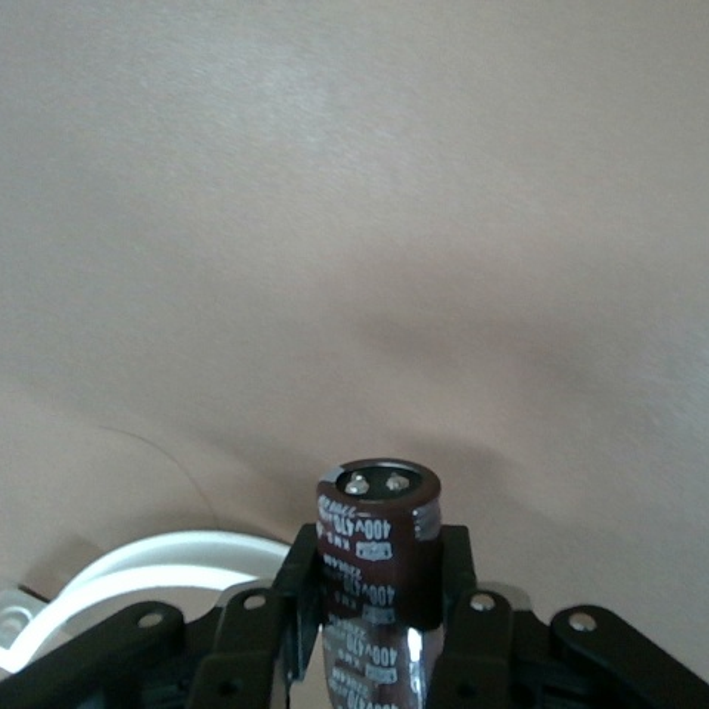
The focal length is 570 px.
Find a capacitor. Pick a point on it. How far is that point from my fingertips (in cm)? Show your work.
Where the fingertips would meet: pixel (382, 577), depth ≈ 16.4 cm
Capacitor: pixel (375, 569), depth ≈ 12.4 cm
Forward = object depth - fingertip depth = 12.4 - 16.4 = -4.0 cm
Right of the fingertips ≈ 0.1 cm
Down from the fingertips ≈ -1.7 cm
Total distance = √(forward² + right² + down²) = √((-4.0)² + 0.1² + (-1.7)²) = 4.3 cm
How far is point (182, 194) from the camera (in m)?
0.18
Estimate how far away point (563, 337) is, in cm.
18.2
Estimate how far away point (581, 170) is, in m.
0.17
